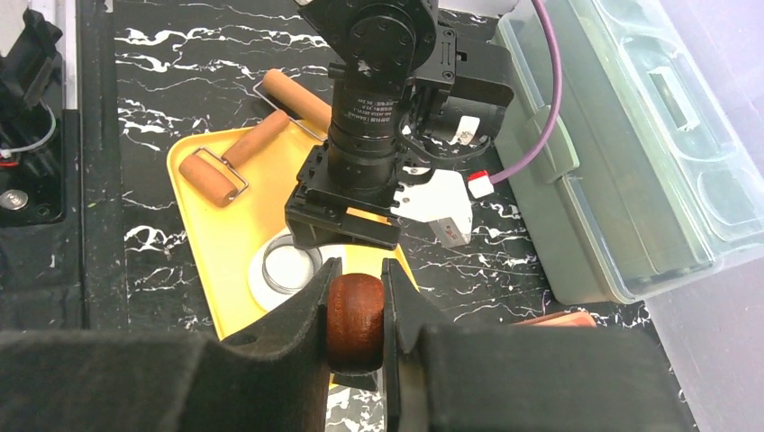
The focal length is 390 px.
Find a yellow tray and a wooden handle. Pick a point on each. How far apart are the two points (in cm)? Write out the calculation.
Yellow tray: at (229, 231), depth ≈ 41.9 cm
Wooden handle: at (266, 130), depth ≈ 44.6 cm
Offset in the image plane ≈ 11.9 cm
Depth offset = 44.6 - 41.9 = 2.7 cm
Distance = √(offset in the image plane² + depth offset²) = √(11.9² + 2.7²) = 12.2 cm
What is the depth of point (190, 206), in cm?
41.3
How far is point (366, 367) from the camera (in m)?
0.104
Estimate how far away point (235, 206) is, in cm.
43.2
